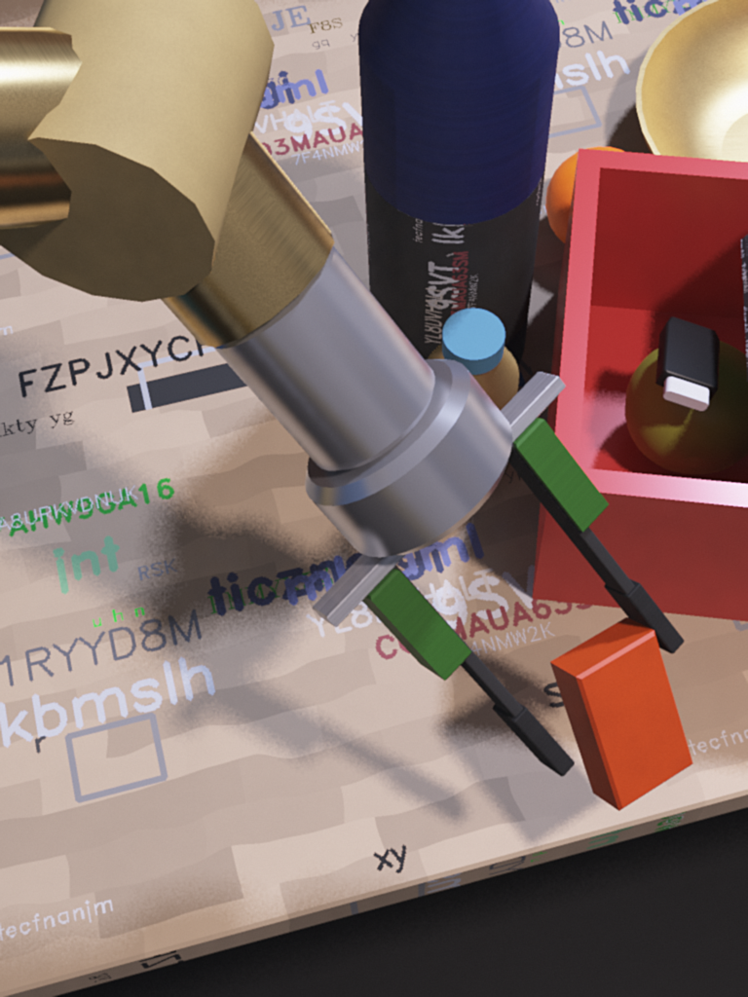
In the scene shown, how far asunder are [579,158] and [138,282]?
0.345 meters

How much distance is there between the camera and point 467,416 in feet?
1.642

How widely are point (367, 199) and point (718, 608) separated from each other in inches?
10.66

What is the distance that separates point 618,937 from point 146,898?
2.536 ft

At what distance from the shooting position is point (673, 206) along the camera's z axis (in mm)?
755

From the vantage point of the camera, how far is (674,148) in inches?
34.54

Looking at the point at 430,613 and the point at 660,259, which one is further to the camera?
the point at 660,259

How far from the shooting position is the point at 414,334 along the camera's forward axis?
0.762m

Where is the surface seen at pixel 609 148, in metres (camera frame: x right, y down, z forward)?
(0.135, -0.201, 0.829)

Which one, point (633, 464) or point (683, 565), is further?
point (633, 464)

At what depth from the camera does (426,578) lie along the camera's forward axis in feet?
2.496

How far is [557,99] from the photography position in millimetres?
918

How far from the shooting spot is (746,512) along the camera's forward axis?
645mm

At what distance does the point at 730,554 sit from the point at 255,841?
26.5cm

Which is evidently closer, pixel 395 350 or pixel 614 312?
pixel 395 350

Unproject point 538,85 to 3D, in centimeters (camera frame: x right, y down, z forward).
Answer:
(7.0, -17.7, 61.8)

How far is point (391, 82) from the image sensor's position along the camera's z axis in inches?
24.15
